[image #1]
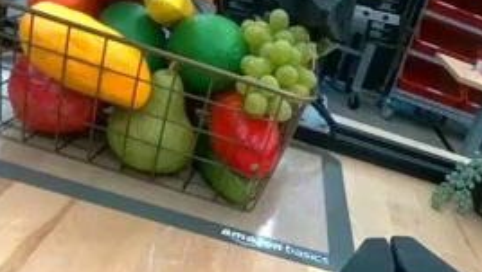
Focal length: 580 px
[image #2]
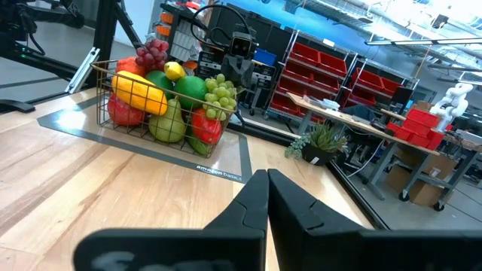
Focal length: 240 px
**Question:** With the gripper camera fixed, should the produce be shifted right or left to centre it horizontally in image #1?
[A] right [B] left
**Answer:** [A]

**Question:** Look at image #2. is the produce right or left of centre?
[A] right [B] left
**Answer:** [B]

